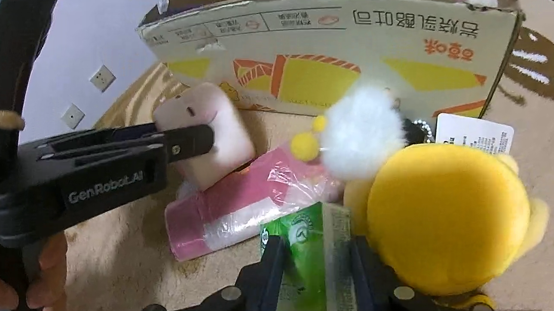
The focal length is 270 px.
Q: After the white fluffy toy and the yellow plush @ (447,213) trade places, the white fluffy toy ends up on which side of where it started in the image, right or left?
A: right
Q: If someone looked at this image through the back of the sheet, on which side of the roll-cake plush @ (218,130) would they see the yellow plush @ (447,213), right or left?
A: left
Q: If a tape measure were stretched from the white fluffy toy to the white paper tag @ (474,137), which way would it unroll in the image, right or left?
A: right
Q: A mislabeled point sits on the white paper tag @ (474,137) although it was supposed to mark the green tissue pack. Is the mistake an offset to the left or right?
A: right
